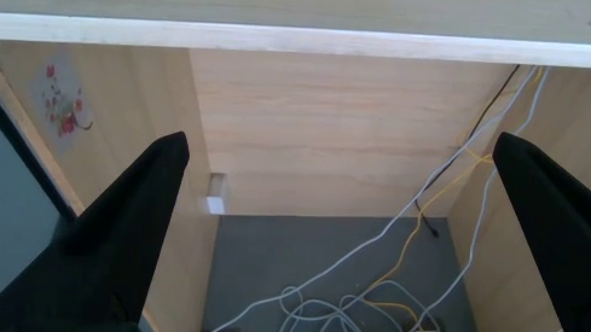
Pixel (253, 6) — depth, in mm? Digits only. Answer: 261
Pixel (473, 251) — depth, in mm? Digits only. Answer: 1092
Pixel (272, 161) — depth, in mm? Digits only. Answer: 1064
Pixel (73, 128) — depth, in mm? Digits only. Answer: 413
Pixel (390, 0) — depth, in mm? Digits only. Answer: 277
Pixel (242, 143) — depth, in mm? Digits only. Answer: 1010
